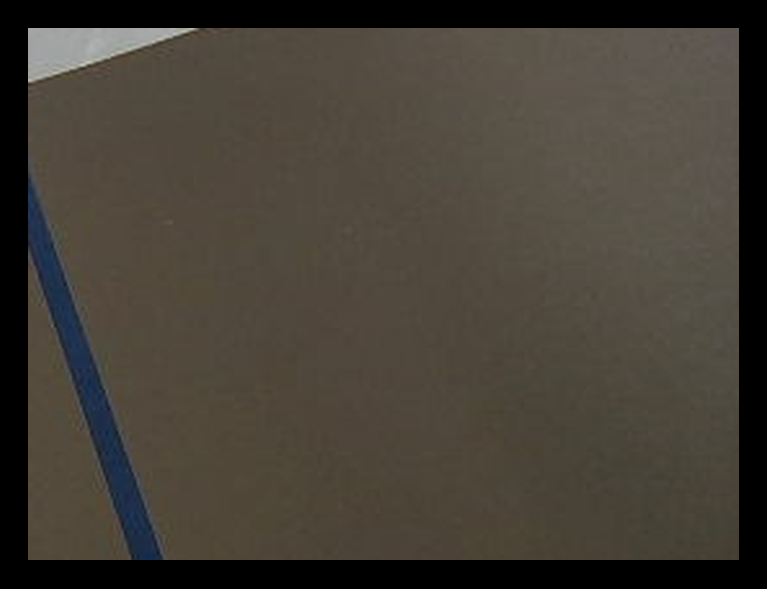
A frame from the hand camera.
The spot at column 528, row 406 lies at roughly 437 mm from the camera.
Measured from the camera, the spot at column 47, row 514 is 416 mm away.
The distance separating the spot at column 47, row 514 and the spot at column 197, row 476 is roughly 54 mm.
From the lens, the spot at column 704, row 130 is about 512 mm away.
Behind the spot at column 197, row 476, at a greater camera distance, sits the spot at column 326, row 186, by 76 mm.
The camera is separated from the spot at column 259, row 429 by 434 mm.
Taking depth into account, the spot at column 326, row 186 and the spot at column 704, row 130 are 159 mm apart.
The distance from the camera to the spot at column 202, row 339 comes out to 458 mm.
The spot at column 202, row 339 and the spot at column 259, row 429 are 47 mm apart.
